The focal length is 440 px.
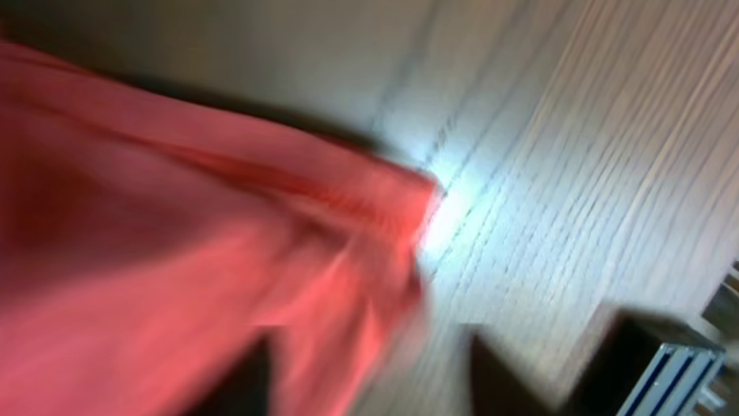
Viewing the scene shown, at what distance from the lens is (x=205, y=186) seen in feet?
0.385

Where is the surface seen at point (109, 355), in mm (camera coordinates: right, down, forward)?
(-73, 41, 123)

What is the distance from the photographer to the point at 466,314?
179 millimetres

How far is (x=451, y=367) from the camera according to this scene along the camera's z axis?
18.9 cm

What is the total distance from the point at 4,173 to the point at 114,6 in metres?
0.046

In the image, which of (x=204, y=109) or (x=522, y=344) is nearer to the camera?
(x=204, y=109)

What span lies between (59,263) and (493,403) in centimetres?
10.6

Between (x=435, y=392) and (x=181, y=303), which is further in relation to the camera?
(x=435, y=392)

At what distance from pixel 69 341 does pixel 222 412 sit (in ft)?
0.268

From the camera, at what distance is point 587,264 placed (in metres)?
0.192

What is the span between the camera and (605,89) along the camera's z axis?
158 mm

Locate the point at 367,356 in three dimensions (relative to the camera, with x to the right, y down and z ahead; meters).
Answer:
(-0.001, 0.056, 0.167)

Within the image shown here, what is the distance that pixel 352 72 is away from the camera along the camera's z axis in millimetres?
126

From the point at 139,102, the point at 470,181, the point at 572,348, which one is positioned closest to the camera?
the point at 139,102

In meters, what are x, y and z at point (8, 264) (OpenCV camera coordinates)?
(-0.087, 0.014, 0.105)

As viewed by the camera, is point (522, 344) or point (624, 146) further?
point (522, 344)

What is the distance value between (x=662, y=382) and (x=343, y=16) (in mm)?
225

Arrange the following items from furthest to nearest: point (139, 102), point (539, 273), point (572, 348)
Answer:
1. point (572, 348)
2. point (539, 273)
3. point (139, 102)

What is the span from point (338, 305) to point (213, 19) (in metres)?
0.095

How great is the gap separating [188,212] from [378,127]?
60 millimetres

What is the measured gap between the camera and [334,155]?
13.0cm

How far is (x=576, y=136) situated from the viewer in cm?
16.2

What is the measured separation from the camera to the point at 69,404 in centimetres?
12.4
